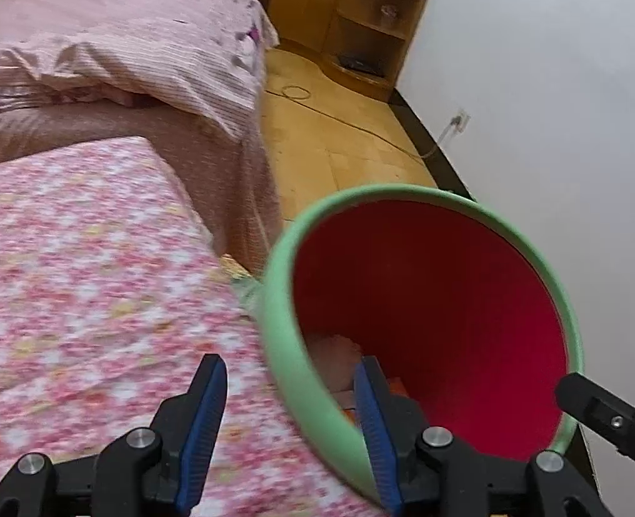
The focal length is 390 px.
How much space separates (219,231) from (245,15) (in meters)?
0.889

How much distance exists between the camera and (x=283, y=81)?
6.801 feet

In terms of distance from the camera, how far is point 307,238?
243mm

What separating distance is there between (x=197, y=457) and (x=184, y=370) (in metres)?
0.106

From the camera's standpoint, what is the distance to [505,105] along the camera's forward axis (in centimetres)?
121.2

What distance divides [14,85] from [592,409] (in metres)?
0.847

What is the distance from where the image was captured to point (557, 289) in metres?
0.271

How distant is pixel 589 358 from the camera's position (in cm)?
80.5

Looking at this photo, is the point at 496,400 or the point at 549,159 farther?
the point at 549,159

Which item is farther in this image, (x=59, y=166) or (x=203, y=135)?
(x=203, y=135)

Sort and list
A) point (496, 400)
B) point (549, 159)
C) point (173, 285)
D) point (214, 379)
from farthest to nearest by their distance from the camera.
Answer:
point (549, 159) → point (496, 400) → point (173, 285) → point (214, 379)

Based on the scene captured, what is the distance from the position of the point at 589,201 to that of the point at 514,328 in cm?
82.6

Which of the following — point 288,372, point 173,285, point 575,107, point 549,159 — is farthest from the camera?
point 549,159

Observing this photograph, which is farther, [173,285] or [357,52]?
[357,52]

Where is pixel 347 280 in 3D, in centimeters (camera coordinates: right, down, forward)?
(2.8, 2.0, 35.2)

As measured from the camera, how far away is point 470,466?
6.7 centimetres

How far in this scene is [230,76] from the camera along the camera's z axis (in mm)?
583

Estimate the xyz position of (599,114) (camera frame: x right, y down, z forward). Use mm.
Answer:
(796, -402, 807)

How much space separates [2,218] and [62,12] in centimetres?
110.4

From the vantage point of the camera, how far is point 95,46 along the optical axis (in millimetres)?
481

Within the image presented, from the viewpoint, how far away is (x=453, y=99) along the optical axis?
5.101 feet

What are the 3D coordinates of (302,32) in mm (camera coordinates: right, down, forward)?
(-89, -1615, 2422)

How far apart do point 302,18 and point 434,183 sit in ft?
5.413
